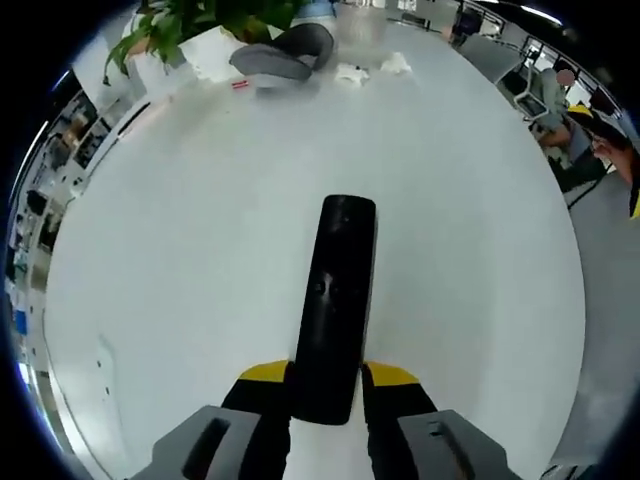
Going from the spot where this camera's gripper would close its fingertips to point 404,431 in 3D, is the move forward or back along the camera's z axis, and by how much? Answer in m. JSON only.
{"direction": "back", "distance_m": 0.078}

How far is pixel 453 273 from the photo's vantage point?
0.141m

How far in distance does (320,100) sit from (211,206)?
17.9 centimetres

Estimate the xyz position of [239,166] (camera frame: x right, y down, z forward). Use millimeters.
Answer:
(-88, -87, 175)

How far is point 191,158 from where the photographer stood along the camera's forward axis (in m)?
0.185

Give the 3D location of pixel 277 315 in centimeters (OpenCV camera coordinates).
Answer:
(-3.6, 3.9, 13.5)

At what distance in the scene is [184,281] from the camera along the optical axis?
14.3 cm

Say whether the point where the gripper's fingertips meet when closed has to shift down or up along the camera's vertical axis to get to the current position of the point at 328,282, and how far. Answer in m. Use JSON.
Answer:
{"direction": "up", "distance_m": 0.035}

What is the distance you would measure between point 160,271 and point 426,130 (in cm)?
30.8

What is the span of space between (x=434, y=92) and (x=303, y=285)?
13.19 inches

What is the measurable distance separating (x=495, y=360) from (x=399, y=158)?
0.198 meters

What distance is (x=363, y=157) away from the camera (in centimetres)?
17.4

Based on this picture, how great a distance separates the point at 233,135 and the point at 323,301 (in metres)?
0.206

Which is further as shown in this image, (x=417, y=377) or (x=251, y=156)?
(x=251, y=156)

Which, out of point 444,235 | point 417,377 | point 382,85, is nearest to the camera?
point 417,377

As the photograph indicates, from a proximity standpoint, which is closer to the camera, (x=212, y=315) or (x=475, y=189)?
(x=212, y=315)

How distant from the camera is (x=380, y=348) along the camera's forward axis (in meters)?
0.128

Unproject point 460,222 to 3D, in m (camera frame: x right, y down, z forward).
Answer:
(0.110, -0.029, 0.154)

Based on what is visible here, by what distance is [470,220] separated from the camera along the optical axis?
0.154m

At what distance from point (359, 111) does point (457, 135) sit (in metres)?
0.121

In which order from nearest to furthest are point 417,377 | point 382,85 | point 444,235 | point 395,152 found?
1. point 417,377
2. point 444,235
3. point 395,152
4. point 382,85

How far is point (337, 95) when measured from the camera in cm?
20.9

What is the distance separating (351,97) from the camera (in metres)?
0.207

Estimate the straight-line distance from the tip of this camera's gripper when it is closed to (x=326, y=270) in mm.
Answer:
43

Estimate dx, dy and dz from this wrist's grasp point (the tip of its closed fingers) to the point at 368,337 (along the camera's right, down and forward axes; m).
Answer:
(0.027, 0.002, 0.006)

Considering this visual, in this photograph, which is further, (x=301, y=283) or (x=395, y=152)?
(x=395, y=152)

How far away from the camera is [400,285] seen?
14.0cm
